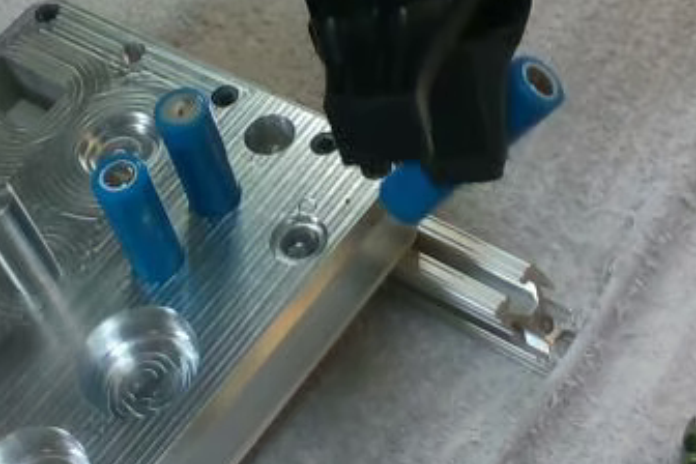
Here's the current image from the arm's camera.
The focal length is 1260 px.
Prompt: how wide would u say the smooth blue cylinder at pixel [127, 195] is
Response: 1.8 cm

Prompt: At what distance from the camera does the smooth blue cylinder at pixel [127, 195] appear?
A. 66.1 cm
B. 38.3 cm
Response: B.

